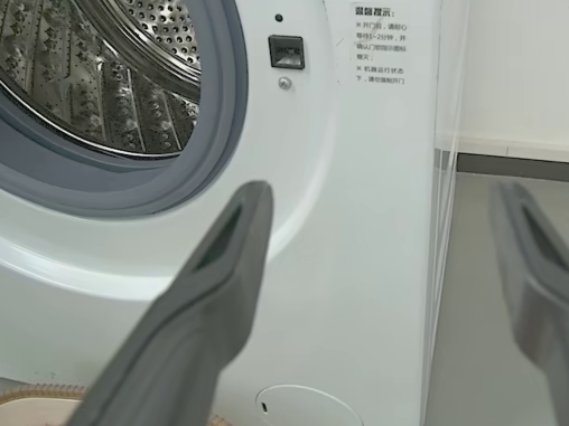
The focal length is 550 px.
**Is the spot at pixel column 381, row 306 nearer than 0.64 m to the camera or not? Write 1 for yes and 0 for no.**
1

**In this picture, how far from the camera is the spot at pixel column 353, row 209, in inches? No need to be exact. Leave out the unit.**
16

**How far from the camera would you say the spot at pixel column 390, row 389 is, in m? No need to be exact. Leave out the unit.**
0.52

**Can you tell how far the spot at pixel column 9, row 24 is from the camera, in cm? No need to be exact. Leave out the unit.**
72

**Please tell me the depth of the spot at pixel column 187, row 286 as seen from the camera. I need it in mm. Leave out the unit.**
89

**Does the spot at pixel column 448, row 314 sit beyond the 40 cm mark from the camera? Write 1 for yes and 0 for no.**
1

